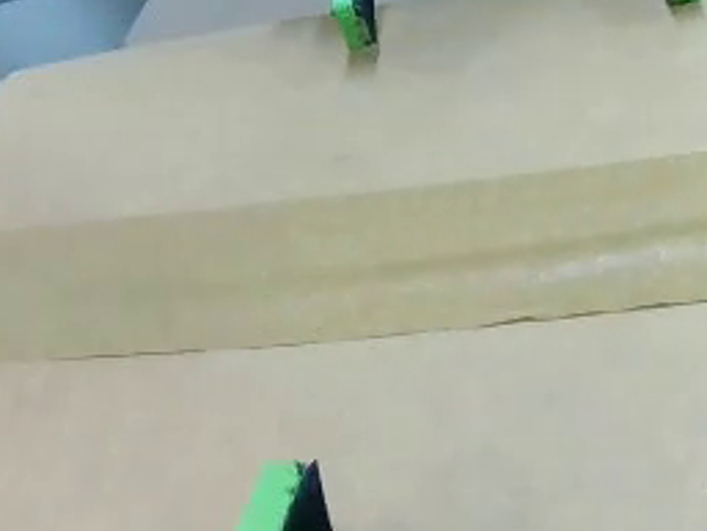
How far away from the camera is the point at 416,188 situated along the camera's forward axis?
0.725ft

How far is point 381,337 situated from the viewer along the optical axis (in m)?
0.191

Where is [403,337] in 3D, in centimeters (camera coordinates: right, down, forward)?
(0.9, 1.4, 18.9)

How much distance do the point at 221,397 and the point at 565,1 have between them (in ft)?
0.483

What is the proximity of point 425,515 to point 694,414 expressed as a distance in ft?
0.157

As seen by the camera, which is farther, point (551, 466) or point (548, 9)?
point (548, 9)

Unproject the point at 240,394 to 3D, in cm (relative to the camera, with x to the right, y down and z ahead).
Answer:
(-2.2, 2.5, 19.1)

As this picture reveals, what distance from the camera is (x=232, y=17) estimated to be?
566mm

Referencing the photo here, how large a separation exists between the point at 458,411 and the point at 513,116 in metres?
0.086

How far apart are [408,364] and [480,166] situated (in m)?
0.057

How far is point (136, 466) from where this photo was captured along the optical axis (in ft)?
0.604

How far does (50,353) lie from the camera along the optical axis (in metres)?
0.215

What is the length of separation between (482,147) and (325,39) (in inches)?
3.05

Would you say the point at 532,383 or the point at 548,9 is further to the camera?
the point at 548,9

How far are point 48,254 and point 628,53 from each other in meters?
0.154

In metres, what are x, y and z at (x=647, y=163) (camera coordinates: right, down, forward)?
(0.063, -0.022, 0.206)

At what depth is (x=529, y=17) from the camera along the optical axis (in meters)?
0.261

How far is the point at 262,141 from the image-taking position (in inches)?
9.89

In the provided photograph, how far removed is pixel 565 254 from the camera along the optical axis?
193mm

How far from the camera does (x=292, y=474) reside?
139mm
